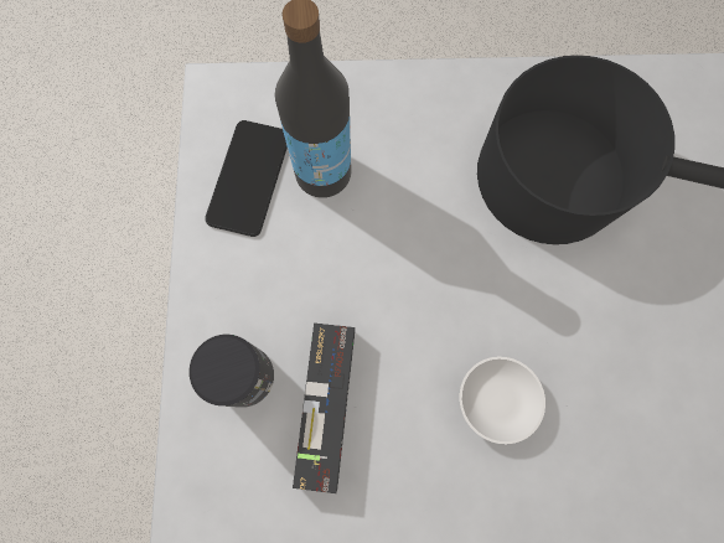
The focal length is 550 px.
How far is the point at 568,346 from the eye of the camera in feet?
2.24

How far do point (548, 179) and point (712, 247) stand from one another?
0.22 meters

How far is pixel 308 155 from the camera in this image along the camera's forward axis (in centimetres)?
61.3

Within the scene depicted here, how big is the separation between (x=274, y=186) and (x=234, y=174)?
0.06 meters

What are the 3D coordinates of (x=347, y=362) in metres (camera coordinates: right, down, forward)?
(-0.017, 0.106, 0.639)

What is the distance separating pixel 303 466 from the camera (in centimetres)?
60.9

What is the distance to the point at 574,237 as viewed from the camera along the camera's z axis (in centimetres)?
68.7

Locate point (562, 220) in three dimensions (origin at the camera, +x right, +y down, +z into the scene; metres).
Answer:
(0.226, -0.058, 0.629)

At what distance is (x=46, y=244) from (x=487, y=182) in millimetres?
1462

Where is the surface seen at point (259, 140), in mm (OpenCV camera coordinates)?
(-139, -177, 742)

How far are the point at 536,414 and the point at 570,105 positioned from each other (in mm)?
407

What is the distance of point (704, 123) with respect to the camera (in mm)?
761

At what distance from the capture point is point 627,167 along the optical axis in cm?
72.4

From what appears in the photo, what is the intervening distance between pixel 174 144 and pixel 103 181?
246 mm

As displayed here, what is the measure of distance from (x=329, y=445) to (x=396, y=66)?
1.708 feet

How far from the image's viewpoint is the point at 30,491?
4.799 ft

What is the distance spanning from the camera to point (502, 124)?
755 mm

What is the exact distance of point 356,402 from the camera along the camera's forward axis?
0.66 m
